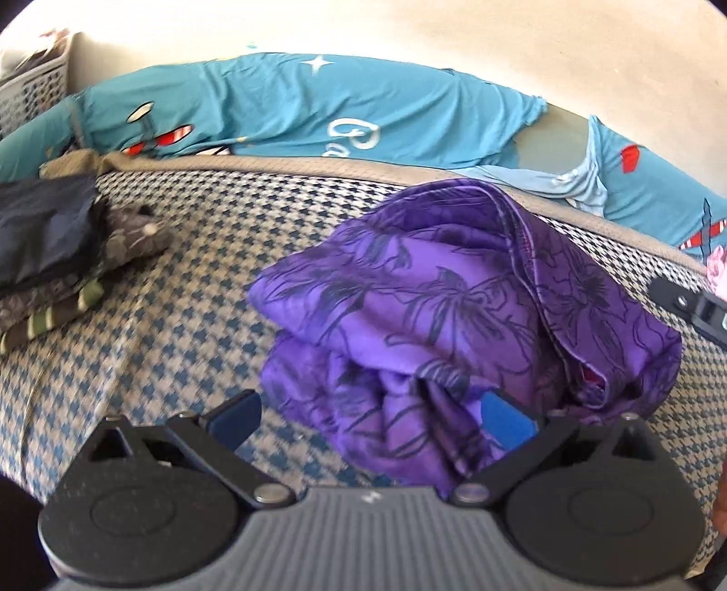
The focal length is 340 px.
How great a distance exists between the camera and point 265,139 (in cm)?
45.5

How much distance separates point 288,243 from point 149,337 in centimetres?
18.2

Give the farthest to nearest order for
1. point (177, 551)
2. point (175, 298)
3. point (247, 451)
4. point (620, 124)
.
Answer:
point (620, 124), point (175, 298), point (247, 451), point (177, 551)

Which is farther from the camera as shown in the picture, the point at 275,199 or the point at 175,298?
the point at 275,199

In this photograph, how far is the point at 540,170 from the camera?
458 millimetres

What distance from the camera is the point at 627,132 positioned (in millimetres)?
450

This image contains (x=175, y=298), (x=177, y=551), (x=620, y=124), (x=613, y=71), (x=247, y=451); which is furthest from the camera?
(x=620, y=124)

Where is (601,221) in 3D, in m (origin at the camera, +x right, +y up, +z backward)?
(0.391, 0.157, -0.464)

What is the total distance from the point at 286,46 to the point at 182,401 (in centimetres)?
56.4

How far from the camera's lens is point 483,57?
42.1cm

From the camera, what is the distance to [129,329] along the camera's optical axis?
0.844ft

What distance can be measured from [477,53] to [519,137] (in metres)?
0.168

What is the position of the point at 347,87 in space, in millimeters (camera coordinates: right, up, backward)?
(-36, 332, -418)

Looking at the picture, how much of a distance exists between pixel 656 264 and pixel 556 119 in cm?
31.3

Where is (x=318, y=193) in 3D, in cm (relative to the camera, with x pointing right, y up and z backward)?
(-7.1, 16.1, -43.0)

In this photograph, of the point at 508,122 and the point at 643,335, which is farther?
the point at 508,122

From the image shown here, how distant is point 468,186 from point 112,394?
34.3cm

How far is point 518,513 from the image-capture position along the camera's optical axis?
52mm

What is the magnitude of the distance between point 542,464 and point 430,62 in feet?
1.924

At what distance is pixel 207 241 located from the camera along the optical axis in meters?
0.356

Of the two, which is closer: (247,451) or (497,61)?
(247,451)

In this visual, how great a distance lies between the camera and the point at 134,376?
234mm

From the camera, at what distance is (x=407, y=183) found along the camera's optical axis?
1.520 feet
